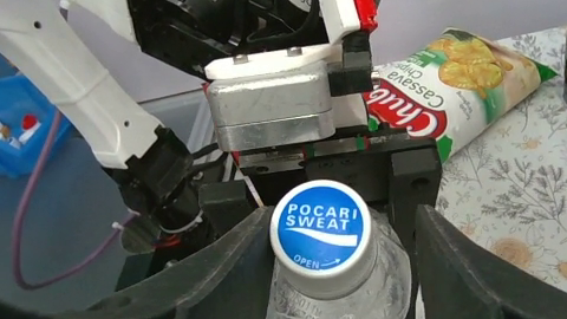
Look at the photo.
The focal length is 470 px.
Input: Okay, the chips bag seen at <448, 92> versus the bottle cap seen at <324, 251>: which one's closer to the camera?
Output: The bottle cap
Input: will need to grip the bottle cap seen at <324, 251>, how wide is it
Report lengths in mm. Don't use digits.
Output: Twenty-seven millimetres
